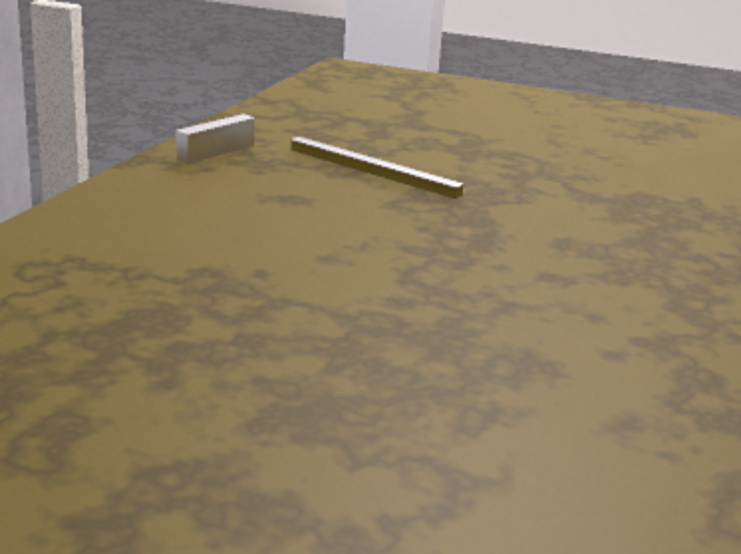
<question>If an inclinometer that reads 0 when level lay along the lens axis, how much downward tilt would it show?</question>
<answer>24°</answer>
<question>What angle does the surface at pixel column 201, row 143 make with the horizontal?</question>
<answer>89°</answer>
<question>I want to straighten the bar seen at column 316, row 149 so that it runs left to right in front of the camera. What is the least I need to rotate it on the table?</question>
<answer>36°</answer>
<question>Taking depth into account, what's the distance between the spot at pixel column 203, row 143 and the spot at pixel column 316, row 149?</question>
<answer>8 centimeters</answer>
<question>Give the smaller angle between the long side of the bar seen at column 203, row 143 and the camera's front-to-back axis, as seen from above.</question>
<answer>36°</answer>
